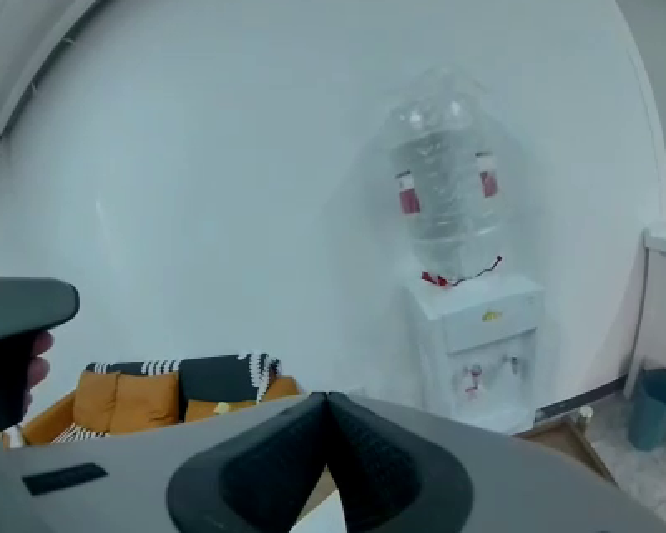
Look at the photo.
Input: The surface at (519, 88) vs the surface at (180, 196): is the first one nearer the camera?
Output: yep
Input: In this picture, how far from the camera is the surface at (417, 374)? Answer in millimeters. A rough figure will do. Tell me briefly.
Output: Maybe 903 mm.
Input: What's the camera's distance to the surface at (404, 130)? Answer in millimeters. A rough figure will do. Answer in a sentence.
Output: I'd estimate 548 mm.
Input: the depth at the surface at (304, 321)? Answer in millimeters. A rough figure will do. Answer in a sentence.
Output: The camera is 925 mm from the surface at (304, 321).
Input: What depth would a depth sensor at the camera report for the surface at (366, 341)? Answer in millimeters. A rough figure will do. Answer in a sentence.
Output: That's 903 mm.
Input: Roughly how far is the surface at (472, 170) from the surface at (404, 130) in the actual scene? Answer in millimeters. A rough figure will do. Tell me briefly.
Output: Estimated: 185 mm.
